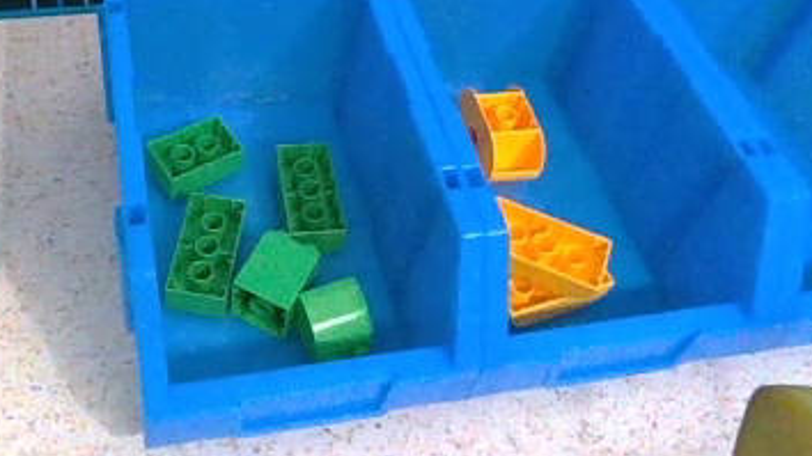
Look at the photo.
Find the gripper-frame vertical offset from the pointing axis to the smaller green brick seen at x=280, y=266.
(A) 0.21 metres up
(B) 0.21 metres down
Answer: B
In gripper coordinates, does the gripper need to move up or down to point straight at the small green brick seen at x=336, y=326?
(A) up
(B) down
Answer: B
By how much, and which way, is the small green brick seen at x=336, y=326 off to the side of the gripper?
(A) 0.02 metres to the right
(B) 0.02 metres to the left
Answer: A
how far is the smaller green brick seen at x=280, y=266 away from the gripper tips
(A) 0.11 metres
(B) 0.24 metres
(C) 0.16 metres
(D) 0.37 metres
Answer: D
